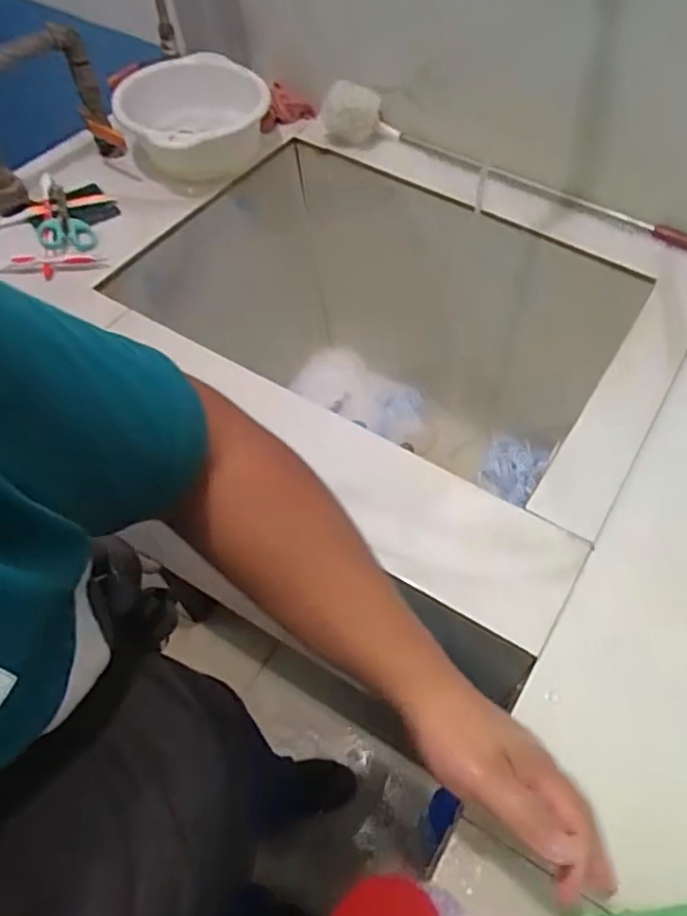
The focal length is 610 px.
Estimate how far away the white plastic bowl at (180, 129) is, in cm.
87.4
